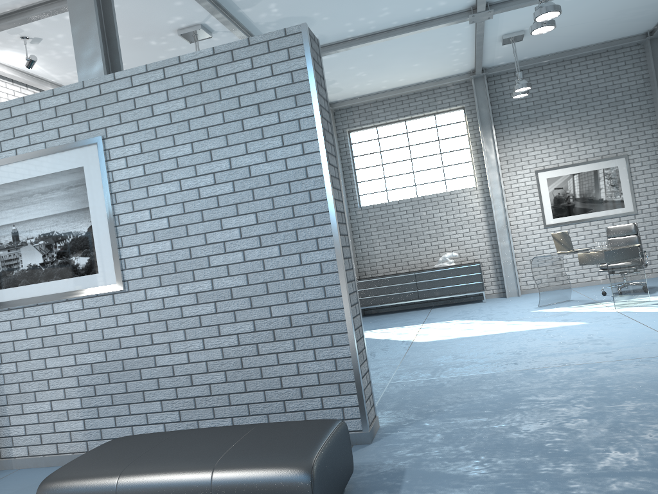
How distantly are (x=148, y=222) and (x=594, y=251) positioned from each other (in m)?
5.58

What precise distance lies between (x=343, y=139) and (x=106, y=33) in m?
7.08

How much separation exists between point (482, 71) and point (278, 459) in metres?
9.10

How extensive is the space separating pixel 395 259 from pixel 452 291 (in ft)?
4.21

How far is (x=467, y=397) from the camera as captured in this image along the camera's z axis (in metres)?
3.98

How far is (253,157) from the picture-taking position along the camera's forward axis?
3468 mm

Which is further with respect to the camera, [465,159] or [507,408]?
[465,159]

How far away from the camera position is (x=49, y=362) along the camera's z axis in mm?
3840

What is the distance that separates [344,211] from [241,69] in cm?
107

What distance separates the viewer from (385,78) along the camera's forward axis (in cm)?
962

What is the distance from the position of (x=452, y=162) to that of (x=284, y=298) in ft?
25.4

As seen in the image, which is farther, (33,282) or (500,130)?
(500,130)

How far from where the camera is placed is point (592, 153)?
974cm

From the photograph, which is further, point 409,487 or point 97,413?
point 97,413

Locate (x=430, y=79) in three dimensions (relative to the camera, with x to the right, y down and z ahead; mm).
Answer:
(1804, -2965, 10092)

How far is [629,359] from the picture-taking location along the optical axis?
435 centimetres

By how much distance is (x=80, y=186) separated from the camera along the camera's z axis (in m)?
3.75

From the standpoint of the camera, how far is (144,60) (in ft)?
24.1

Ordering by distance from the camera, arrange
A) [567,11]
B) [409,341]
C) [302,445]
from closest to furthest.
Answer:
[302,445], [409,341], [567,11]

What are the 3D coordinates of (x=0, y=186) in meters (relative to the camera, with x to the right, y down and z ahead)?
(-2.25, -0.41, 3.90)

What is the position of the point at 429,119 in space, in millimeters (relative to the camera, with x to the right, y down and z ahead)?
(1870, -2360, 10597)

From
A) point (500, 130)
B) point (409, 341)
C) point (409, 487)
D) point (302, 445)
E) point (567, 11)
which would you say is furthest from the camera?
point (500, 130)

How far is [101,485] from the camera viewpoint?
2.39 metres
